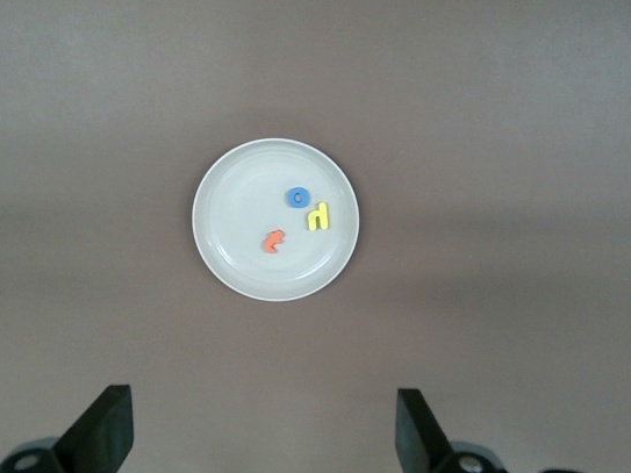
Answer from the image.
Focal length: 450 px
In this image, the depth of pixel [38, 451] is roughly 0.108 metres.
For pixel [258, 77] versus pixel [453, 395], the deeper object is pixel [453, 395].
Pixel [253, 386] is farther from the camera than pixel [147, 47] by 0.111 metres.
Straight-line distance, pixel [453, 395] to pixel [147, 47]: 0.594 metres.
